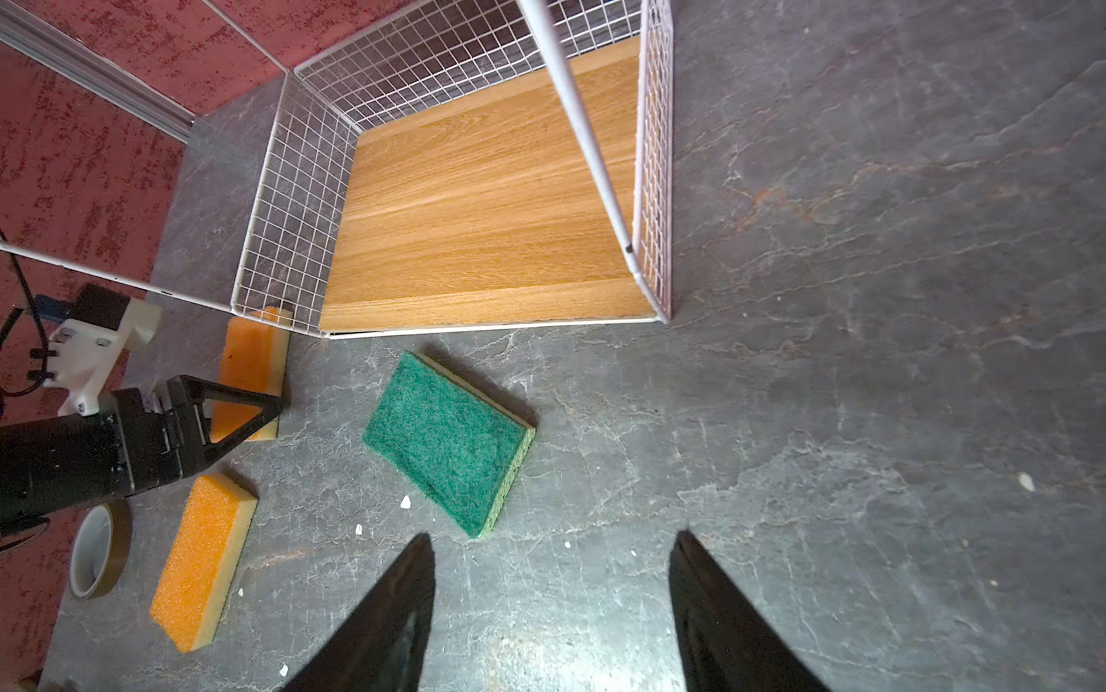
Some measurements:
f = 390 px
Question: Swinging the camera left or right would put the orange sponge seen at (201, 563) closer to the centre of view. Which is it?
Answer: left

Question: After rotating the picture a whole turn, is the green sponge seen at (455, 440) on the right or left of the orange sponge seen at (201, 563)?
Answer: right

